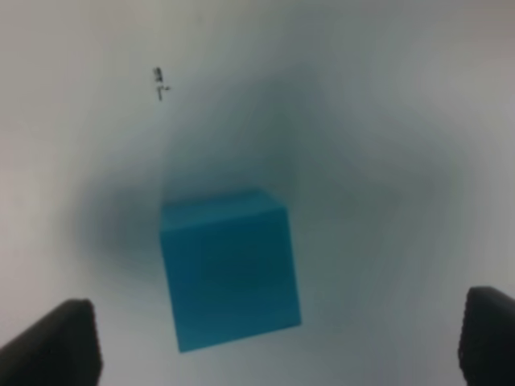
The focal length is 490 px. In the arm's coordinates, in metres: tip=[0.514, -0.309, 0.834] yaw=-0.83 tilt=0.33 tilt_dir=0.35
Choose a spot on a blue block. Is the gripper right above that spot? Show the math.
Blue block: pixel (229, 266)
Spot straight below the gripper: (249, 278)
Offset right in the picture ≈ -0.007 m
Offset up in the picture ≈ 0.004 m
Picture right, in the arm's axes = (cos(yaw), sin(yaw)) = (cos(-0.83), sin(-0.83)) = (0.675, -0.738)
Picture up, in the arm's axes = (-sin(yaw), cos(yaw)) = (0.738, 0.675)
Move = offset right × picture right + offset up × picture up = -0.007 × (0.675, -0.738) + 0.004 × (0.738, 0.675) = (-0.002, 0.008) m
New position = tip + move = (0.514, -0.309) + (-0.002, 0.008) = (0.512, -0.301) m
Length of the move = √((-0.002)² + 0.008²) = 0.008 m
Lined up (within 0.02 m)? 0.008 < 0.02, so yes
